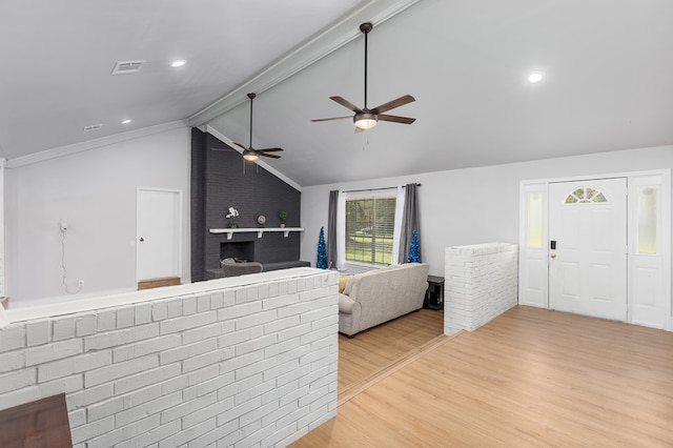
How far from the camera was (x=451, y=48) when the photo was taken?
341 cm

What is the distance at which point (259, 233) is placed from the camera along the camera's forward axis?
8016mm

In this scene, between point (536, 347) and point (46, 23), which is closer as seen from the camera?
point (46, 23)

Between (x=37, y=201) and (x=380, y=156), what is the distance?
19.5 ft

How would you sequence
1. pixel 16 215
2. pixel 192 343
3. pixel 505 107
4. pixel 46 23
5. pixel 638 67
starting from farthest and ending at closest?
pixel 16 215, pixel 505 107, pixel 638 67, pixel 46 23, pixel 192 343

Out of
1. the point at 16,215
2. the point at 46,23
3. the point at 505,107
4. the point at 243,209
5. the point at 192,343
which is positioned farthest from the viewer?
the point at 243,209

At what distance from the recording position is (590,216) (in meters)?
4.68

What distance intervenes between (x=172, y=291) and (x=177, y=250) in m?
6.06

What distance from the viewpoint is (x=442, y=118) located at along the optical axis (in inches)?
183

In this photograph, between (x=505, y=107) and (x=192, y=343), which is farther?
(x=505, y=107)

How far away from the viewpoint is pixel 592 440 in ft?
6.79

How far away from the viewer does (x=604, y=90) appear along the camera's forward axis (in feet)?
11.4

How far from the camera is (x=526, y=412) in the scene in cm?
235

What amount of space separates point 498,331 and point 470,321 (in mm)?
393

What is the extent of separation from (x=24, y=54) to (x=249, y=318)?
89.6 inches

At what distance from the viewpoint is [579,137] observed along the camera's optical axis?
4.30 meters

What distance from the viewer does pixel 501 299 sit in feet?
15.7

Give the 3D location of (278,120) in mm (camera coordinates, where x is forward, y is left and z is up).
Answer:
(5973, 1089, 1933)

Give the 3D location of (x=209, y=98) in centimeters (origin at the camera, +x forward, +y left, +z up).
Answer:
(524, 207, 206)

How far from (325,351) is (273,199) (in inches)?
260

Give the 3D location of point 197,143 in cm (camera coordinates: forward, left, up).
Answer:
(705, 307, 177)

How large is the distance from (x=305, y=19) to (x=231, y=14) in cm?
80

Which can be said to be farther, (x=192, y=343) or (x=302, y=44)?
(x=302, y=44)
